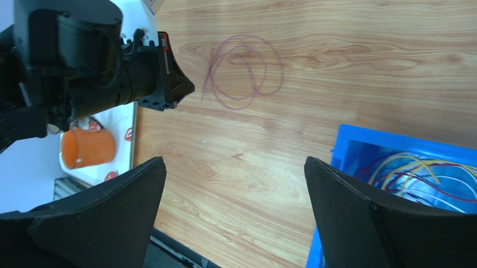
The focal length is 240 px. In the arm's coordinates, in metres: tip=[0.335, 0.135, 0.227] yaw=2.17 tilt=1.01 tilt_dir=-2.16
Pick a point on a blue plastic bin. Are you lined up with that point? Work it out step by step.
Blue plastic bin: pixel (392, 137)
Spot straight below the gripper: (316, 147)
Offset right in the picture ≈ 0.085 m
Offset up in the picture ≈ 0.013 m
Picture right, in the arm's axes = (cos(yaw), sin(yaw)) = (cos(2.17), sin(2.17)) = (-0.564, 0.826)
Picture up, in the arm's axes = (-sin(yaw), cos(yaw)) = (-0.826, -0.564)
Move = offset right * picture right + offset up * picture up = 0.085 * (-0.564, 0.826) + 0.013 * (-0.826, -0.564) = (-0.059, 0.063) m
Target = tip + move = (0.335, 0.135) + (-0.059, 0.063) = (0.276, 0.198) m
Length of the move = sqrt((-0.059)^2 + 0.063^2) = 0.086 m
Lined up (within 0.02 m)? 0.086 >= 0.02, so no
